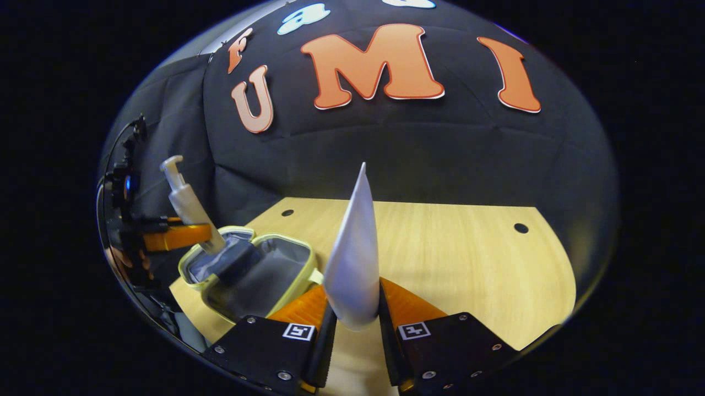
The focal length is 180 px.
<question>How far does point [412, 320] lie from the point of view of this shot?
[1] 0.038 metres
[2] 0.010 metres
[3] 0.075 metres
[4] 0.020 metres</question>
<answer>[3]</answer>
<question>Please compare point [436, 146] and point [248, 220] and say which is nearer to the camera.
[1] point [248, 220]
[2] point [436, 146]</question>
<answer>[2]</answer>
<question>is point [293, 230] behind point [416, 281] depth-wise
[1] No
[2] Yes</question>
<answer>[2]</answer>
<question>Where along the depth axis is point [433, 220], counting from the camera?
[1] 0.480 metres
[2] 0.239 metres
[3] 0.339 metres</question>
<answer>[1]</answer>
